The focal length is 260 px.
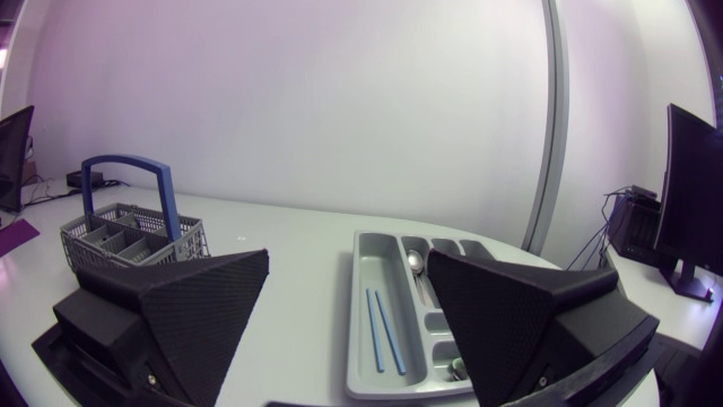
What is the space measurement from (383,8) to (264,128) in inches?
21.54

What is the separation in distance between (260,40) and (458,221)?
89.9 cm

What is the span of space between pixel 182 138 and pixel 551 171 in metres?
1.180

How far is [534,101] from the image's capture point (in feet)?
2.387

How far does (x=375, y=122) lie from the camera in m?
0.759

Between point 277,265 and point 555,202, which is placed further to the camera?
point 555,202

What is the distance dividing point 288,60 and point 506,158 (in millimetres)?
799

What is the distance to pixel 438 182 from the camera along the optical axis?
0.800 meters

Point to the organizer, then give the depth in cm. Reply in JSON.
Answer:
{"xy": [367, 271], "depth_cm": 46.6}

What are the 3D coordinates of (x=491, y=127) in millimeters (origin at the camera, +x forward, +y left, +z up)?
(755, -474, 213)

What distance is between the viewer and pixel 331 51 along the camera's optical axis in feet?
2.321

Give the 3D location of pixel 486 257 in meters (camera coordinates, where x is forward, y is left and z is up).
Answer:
(0.464, -0.278, -0.137)

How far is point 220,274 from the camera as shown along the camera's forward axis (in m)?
0.063

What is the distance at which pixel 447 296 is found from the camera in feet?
0.270

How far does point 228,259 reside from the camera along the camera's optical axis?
0.230ft

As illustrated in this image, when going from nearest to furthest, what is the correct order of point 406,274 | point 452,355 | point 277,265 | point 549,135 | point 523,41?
point 452,355 < point 406,274 < point 277,265 < point 549,135 < point 523,41

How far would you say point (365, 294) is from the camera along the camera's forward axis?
39.6cm

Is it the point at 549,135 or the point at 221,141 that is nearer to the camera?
the point at 549,135
